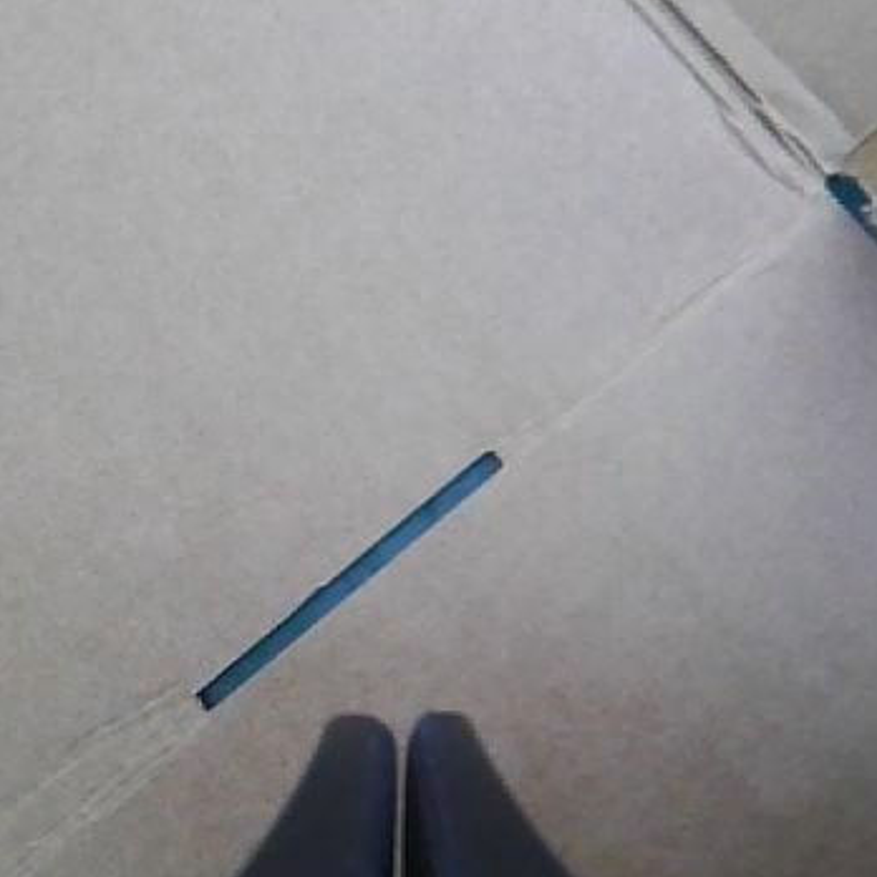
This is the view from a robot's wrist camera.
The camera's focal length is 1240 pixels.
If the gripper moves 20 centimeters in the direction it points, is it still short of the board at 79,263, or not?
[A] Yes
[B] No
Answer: [B]
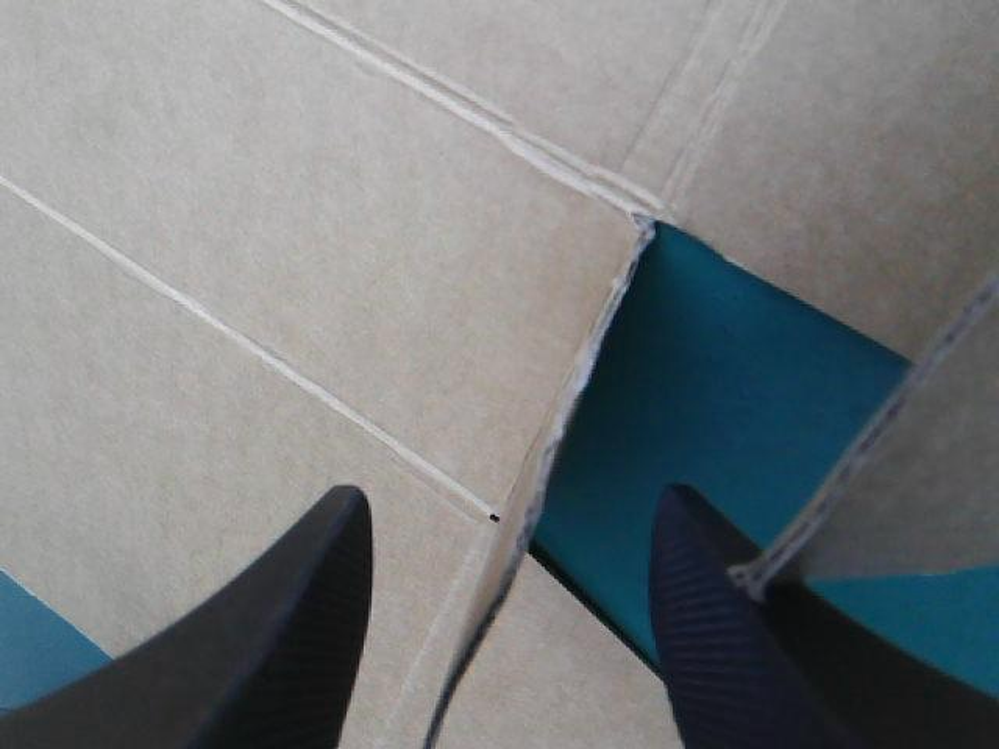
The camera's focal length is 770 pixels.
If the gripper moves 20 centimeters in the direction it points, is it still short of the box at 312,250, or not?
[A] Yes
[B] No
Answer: [B]
